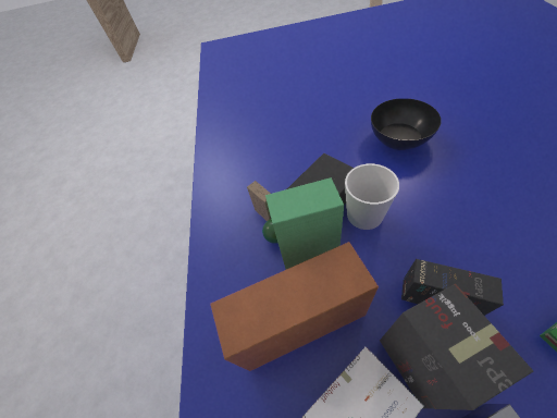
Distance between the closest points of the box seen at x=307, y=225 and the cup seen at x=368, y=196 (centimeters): 4
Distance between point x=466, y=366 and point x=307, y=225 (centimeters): 20
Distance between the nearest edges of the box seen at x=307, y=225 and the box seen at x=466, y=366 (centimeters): 12
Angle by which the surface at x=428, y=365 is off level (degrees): 90
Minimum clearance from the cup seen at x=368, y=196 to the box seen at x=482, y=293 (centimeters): 9
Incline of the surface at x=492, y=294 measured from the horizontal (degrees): 1
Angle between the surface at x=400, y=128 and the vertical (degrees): 89
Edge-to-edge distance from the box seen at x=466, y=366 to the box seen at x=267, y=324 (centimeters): 4
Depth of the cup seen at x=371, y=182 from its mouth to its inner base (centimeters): 8
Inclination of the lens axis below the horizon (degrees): 54
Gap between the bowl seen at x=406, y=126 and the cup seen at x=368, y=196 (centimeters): 11
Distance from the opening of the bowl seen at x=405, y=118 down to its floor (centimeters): 5
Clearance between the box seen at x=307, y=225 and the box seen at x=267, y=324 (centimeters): 3
